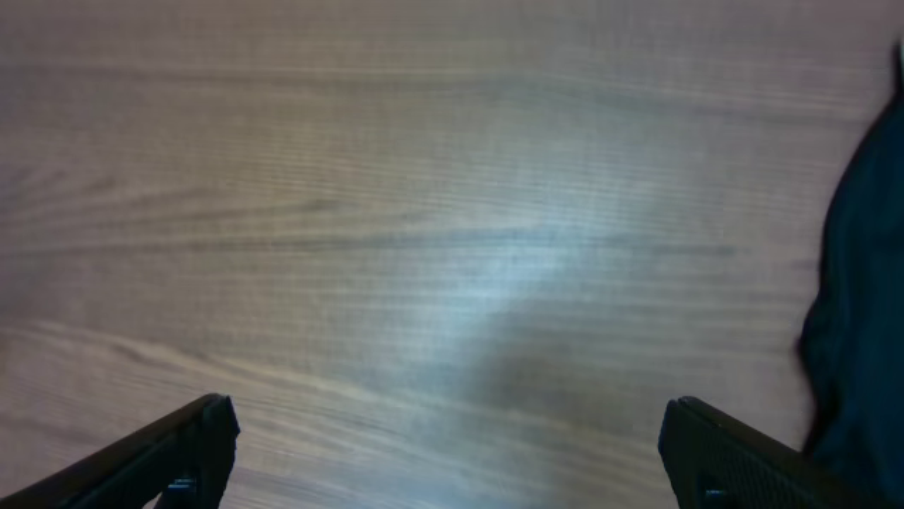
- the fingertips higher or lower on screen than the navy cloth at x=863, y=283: lower
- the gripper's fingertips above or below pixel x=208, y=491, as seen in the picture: above
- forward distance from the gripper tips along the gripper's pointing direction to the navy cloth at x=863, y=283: 15 cm
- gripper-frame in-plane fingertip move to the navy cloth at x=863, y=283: right by 23 cm and down by 5 cm
